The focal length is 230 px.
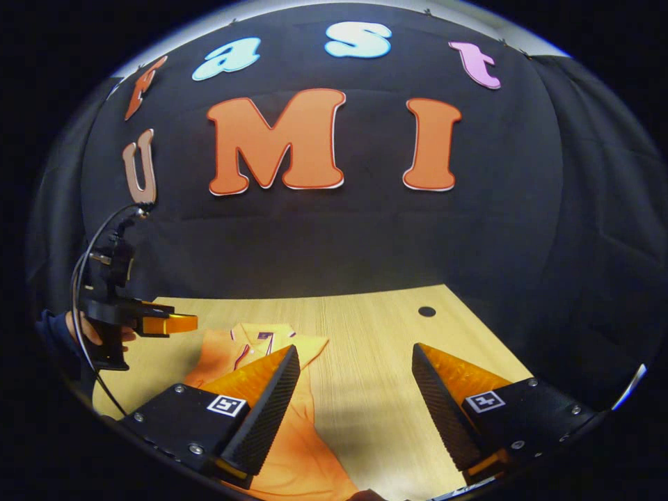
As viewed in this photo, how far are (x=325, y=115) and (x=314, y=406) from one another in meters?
0.675

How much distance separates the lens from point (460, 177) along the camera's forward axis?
50.1 centimetres

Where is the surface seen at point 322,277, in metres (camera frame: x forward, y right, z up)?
(0.646, -0.034, -0.091)

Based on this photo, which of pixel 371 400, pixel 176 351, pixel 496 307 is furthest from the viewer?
pixel 496 307

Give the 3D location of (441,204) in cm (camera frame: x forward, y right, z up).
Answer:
(54.1, 28.8, 14.5)

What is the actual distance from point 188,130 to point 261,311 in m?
0.621

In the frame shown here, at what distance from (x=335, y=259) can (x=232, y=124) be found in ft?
1.625

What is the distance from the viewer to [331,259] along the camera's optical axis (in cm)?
61.5

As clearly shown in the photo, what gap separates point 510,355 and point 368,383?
340 mm

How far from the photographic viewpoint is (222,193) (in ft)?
1.639

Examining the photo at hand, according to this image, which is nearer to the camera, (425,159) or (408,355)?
(408,355)

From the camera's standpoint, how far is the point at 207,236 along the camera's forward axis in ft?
1.835

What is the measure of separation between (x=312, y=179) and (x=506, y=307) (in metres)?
0.834

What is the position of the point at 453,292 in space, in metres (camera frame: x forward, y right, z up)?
(0.705, 0.428, -0.170)

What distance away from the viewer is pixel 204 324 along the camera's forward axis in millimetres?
532

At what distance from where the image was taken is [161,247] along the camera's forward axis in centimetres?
57.1

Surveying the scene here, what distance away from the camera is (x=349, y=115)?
16.68 inches

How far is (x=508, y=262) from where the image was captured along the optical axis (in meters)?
0.601

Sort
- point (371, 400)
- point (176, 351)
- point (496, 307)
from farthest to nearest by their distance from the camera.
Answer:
point (496, 307)
point (176, 351)
point (371, 400)

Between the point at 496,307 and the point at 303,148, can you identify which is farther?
the point at 496,307

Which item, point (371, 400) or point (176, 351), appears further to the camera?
point (176, 351)

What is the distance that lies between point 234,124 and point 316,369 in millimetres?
653

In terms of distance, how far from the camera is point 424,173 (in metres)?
0.498
